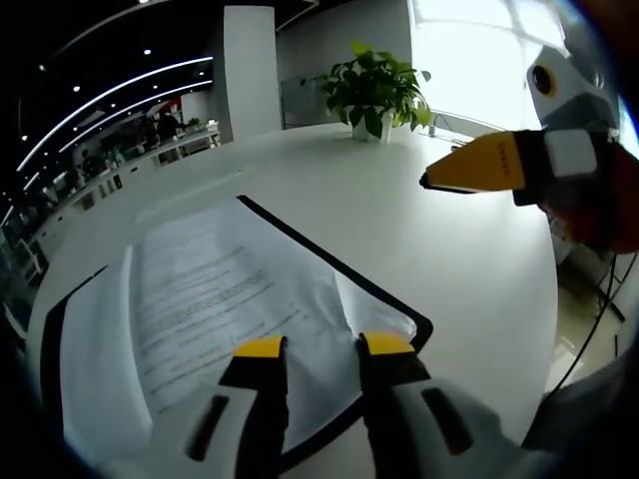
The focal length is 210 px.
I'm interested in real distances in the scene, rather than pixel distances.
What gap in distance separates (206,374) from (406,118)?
791mm

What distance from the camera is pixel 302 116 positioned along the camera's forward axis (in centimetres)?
291.9

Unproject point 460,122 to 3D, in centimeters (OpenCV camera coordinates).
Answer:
(134.1, -114.0, 148.6)

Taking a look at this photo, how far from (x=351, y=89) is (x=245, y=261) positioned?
626mm

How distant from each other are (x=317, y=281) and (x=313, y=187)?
0.21 metres

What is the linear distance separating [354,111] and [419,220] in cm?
48.6

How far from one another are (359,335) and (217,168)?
0.55 metres

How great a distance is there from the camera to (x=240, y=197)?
31.9 cm

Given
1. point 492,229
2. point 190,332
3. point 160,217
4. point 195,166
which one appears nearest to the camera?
point 190,332

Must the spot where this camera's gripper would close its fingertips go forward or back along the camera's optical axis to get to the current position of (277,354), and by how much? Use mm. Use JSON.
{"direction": "back", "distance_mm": 31}

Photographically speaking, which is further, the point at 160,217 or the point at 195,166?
the point at 195,166

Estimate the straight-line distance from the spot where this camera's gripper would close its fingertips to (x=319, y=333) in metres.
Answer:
0.007

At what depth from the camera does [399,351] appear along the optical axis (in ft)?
0.29

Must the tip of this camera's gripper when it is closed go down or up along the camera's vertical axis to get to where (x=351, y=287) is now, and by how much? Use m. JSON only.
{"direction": "up", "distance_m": 0.023}

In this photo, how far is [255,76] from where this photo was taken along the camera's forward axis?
198.5 centimetres

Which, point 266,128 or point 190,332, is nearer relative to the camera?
point 190,332

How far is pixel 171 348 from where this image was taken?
4.05 inches

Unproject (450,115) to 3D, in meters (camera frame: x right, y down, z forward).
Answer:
(1.262, -1.225, 1.526)

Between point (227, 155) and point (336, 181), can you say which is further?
point (227, 155)

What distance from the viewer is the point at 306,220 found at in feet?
0.83

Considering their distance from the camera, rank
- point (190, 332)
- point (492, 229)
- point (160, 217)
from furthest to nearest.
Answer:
1. point (160, 217)
2. point (492, 229)
3. point (190, 332)

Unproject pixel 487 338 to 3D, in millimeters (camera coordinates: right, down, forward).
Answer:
(126, 76, 110)

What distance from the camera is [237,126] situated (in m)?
2.22

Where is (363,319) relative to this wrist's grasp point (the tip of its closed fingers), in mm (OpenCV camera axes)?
(23, -6, 13)

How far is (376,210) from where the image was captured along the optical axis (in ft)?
0.87

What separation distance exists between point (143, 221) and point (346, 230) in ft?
1.23

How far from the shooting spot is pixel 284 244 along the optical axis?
7.86 inches
